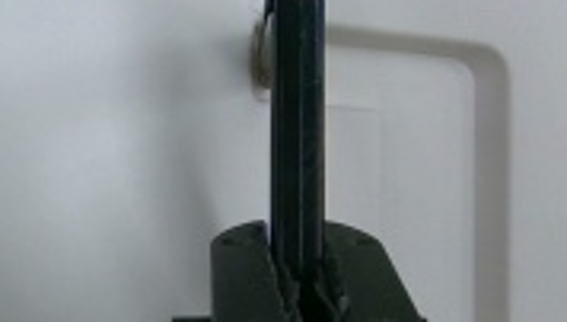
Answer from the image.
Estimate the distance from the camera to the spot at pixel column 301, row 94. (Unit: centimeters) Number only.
9.8
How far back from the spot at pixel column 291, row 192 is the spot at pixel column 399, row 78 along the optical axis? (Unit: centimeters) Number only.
12.5
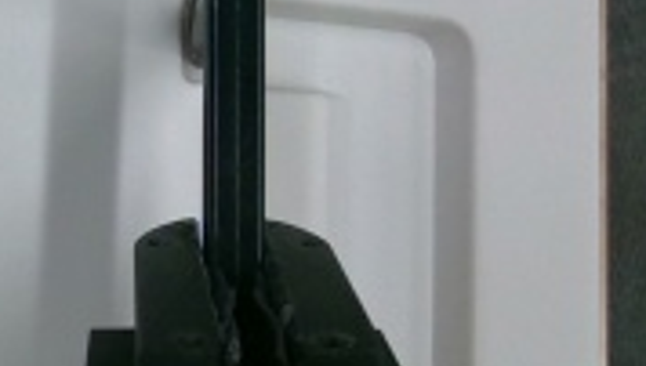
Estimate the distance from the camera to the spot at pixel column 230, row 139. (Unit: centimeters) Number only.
9.7
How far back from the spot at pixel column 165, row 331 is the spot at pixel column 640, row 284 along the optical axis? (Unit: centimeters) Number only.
127.3
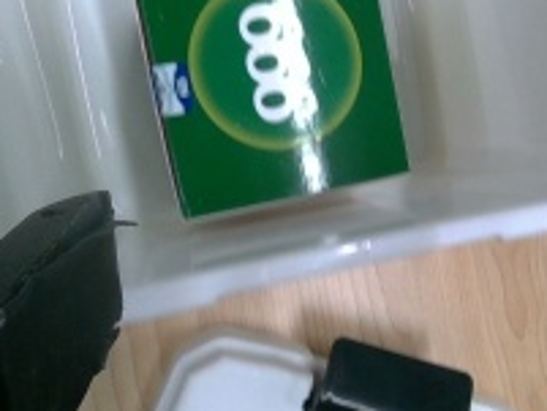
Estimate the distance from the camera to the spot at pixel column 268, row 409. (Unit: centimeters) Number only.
24.3
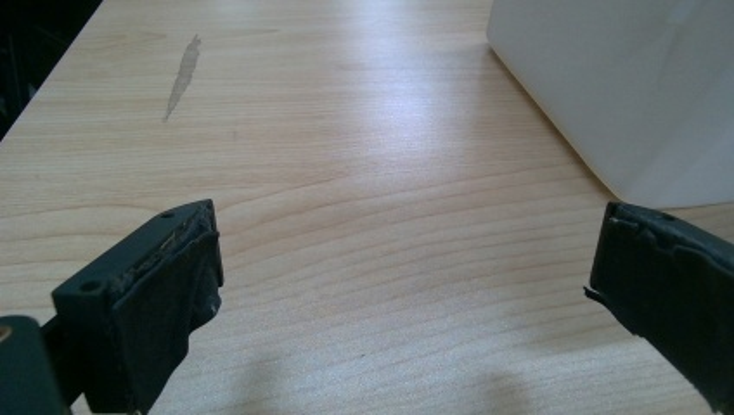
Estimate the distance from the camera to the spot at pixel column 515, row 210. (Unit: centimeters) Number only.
15.7
